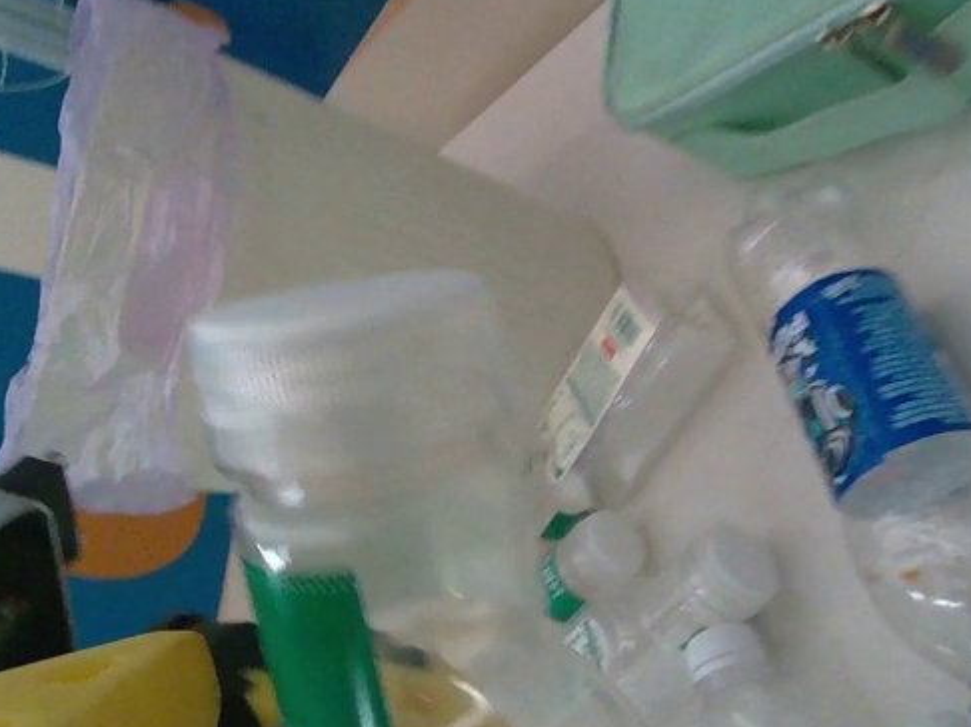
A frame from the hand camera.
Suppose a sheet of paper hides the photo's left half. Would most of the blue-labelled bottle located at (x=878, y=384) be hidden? no
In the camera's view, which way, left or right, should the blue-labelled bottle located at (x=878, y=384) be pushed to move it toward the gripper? left
